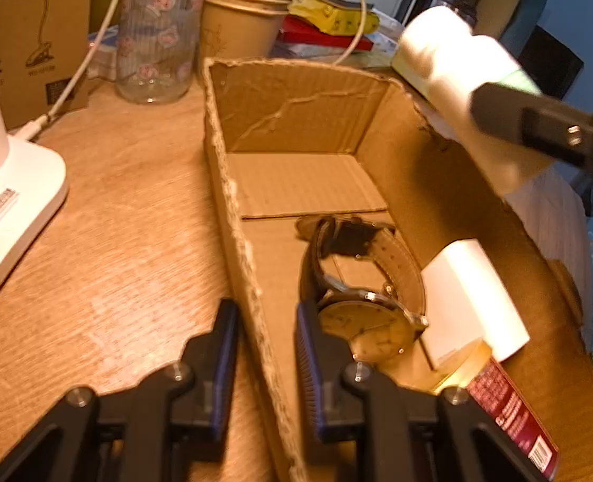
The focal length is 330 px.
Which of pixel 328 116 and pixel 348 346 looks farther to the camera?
pixel 328 116

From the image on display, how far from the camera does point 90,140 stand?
6.75 inches

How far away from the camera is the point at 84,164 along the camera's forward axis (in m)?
0.158

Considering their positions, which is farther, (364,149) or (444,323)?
(364,149)

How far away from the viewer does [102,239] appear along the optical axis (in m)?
0.135

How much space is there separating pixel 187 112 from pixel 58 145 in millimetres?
99

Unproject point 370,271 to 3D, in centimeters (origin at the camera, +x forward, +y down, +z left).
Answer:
(17.2, 1.7, -4.0)

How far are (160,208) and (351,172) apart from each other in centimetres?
12.8

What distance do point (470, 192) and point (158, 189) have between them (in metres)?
0.168

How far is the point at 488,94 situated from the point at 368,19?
0.396 metres

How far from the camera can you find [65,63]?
0.499 feet

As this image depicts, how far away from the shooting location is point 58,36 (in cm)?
13.4

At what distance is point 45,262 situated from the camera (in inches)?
4.56

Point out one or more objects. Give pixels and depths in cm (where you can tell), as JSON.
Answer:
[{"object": "open cardboard box", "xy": [293, 110], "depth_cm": 18.9}, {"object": "white block", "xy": [472, 305], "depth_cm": 12.3}, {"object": "wristwatch", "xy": [366, 317], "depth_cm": 11.9}, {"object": "red-labelled bottle", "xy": [515, 417]}, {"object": "glass", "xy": [157, 42]}]

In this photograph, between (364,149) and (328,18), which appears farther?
(328,18)

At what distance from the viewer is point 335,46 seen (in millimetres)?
379

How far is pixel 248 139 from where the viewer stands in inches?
7.61

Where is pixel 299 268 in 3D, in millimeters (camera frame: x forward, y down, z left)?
(160, 13, -2)
